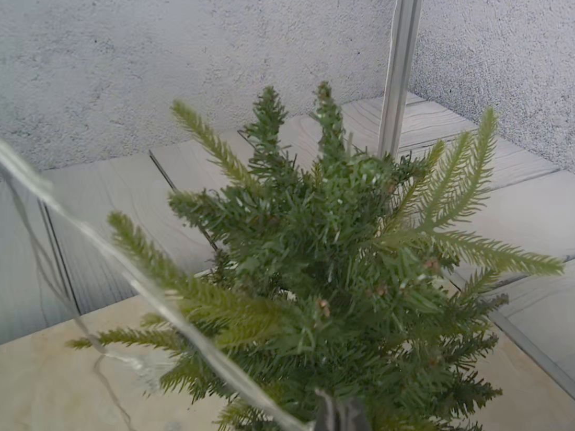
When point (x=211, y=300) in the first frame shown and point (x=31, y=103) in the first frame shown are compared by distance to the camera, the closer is point (x=211, y=300) in the first frame shown.
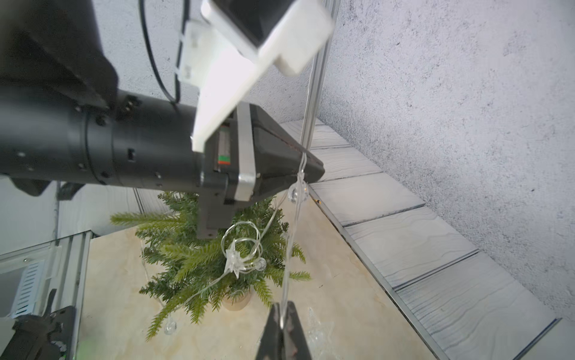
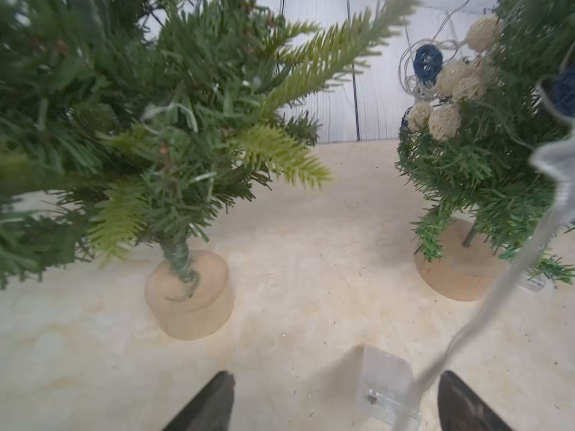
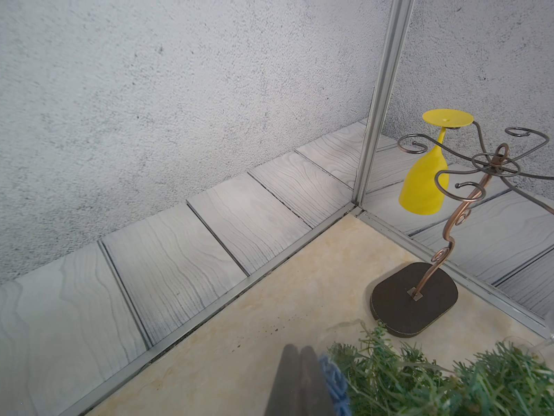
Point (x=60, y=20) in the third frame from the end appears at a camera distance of 71 millimetres.
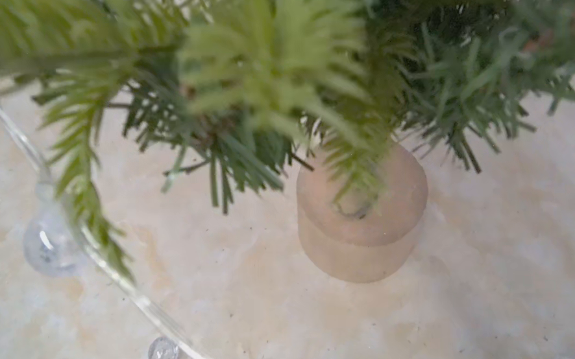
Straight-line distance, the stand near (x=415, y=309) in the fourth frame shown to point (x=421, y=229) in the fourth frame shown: 237 millimetres.
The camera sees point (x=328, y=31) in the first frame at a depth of 525 millimetres.
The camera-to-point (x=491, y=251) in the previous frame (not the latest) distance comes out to 519 millimetres.
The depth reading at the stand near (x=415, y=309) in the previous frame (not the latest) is 459 millimetres.
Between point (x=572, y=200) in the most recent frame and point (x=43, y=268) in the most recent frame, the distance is 353 millimetres.
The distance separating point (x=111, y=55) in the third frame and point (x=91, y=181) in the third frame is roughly 50 millimetres.
